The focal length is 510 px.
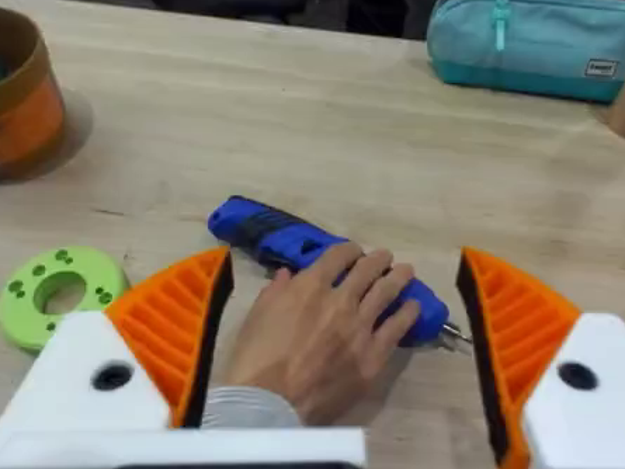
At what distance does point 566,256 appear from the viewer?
19.64 inches

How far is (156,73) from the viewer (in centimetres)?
54.3

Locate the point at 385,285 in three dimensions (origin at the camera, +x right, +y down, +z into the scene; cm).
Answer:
(5.4, 3.8, 38.0)

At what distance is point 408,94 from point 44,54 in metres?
0.345

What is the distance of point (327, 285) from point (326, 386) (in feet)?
0.231

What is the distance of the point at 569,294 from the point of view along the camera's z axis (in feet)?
1.600

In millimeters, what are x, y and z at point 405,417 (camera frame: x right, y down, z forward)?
(81, 160, 447)

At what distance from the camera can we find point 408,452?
1.438 ft

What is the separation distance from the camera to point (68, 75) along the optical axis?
0.540m

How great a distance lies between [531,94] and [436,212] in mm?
192

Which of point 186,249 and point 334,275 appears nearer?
point 334,275

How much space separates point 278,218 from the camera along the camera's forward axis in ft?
1.421

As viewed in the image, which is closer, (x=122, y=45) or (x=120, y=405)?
(x=120, y=405)

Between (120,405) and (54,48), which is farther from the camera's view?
(54,48)

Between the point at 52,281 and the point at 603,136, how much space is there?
56.0cm

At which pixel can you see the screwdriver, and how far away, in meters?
(283,246), 0.414 meters

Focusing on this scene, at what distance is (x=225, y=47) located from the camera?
21.91 inches

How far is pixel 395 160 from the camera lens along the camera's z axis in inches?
20.59
